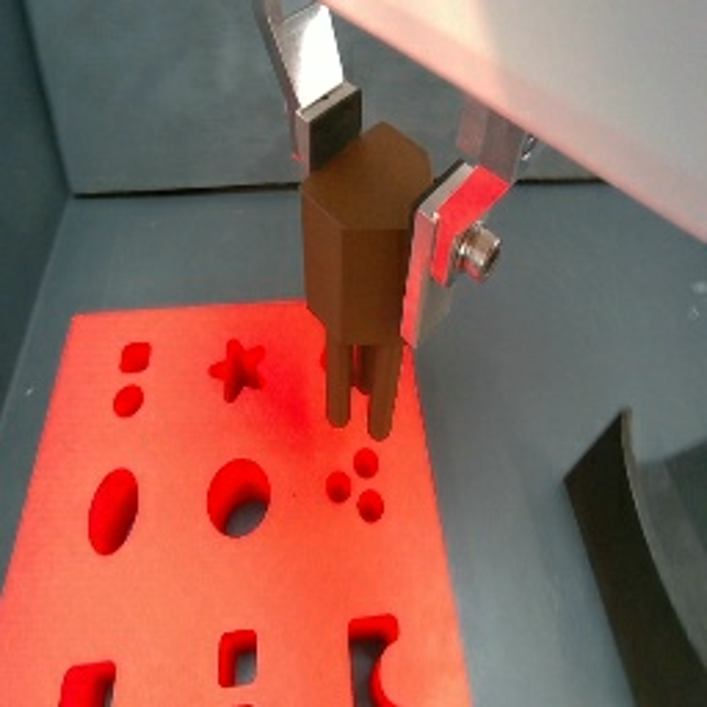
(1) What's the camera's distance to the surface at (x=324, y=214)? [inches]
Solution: Around 5.0 inches
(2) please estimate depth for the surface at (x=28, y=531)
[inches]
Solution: Around 9.1 inches
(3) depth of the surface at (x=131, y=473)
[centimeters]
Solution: Around 25.2 centimeters
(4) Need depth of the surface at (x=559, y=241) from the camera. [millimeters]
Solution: Around 422 millimeters
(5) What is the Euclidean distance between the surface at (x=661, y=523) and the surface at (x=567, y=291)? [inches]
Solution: Around 6.5 inches
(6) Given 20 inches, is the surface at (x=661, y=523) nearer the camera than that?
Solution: Yes
